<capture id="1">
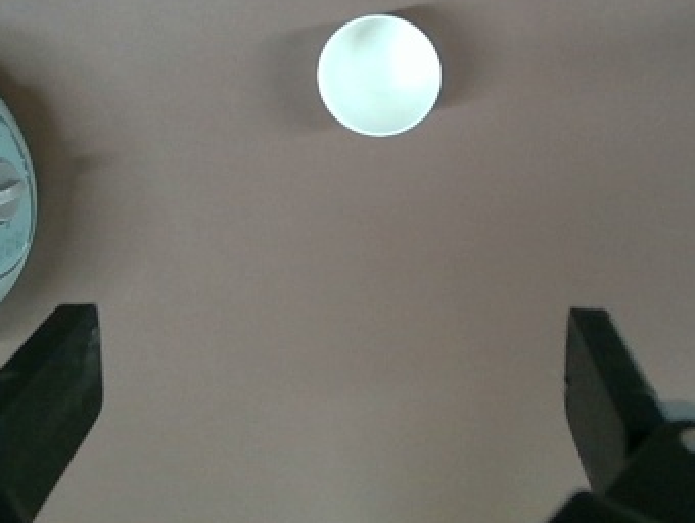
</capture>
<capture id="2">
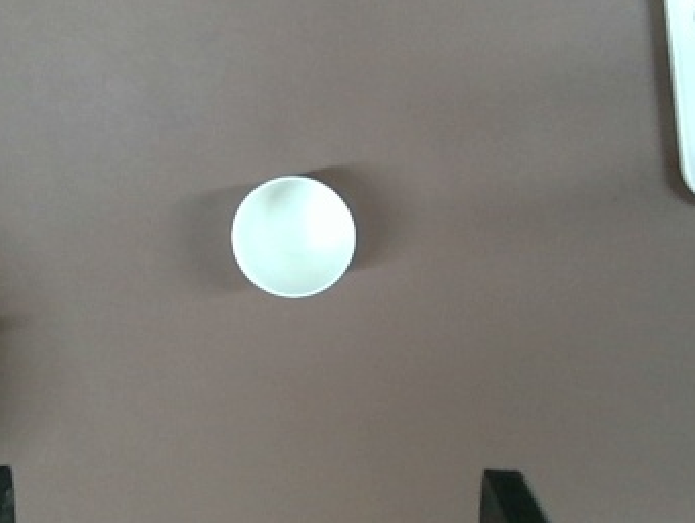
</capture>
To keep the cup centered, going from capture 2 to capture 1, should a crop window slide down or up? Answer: Up
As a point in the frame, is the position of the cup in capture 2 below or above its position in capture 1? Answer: Below
